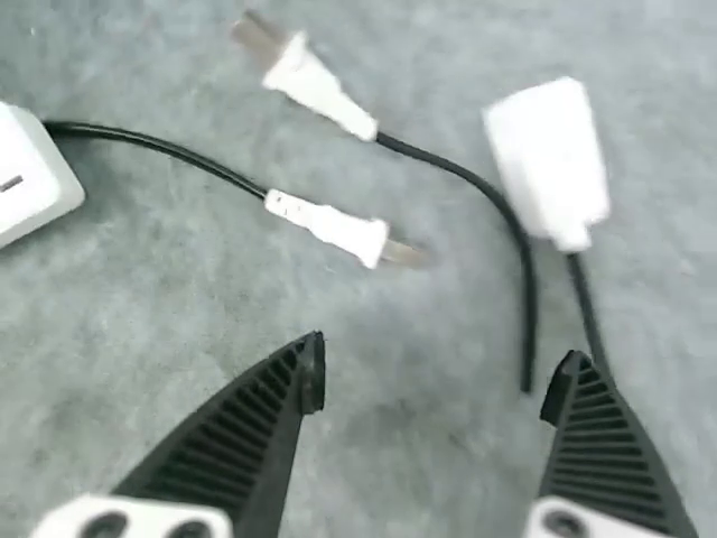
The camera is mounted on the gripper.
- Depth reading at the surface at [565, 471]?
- The scene depth at the surface at [565, 471] is 8.4 cm.
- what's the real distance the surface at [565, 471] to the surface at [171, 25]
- A straight line from the surface at [565, 471] to the surface at [171, 25] would be 16.5 cm long.
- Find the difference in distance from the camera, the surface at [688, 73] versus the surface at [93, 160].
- The range offset of the surface at [688, 73] beyond the surface at [93, 160] is 6.5 cm.
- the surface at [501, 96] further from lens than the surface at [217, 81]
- yes
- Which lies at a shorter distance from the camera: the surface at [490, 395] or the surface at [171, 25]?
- Comparing how far the surface at [490, 395] and the surface at [171, 25] are from the camera, the nearer is the surface at [171, 25].
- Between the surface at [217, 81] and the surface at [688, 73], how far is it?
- The surface at [217, 81] lies at a distance from the surface at [688, 73] of about 20.0 cm.
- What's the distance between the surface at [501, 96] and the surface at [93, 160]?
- Measured point to point, the surface at [501, 96] and the surface at [93, 160] are 14.7 cm apart.
